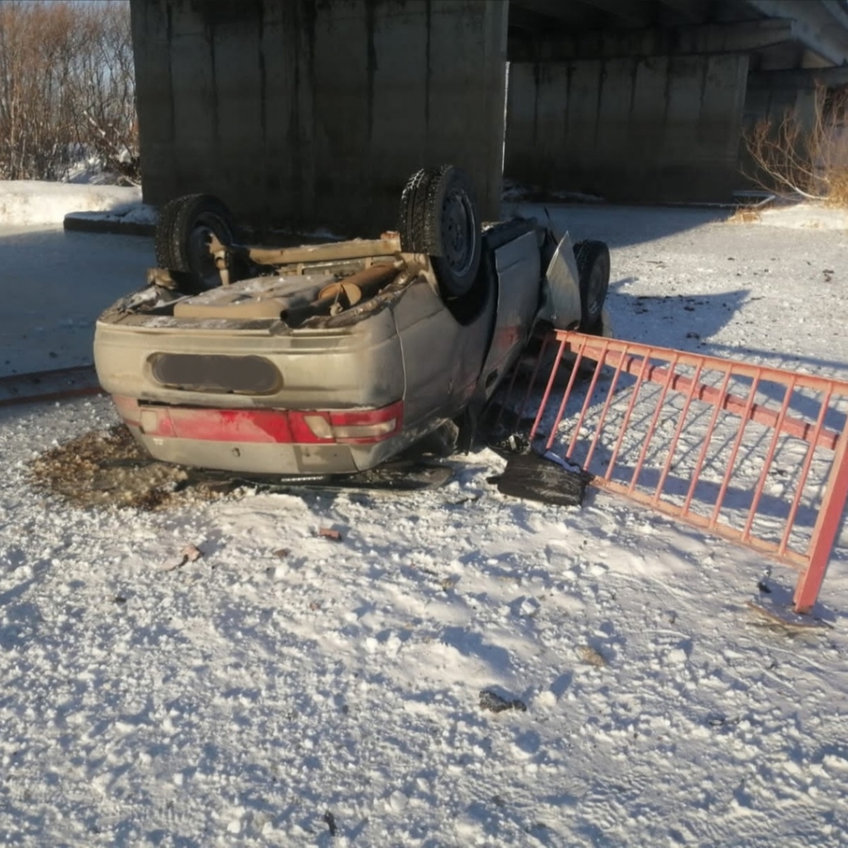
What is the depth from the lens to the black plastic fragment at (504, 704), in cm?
276.8
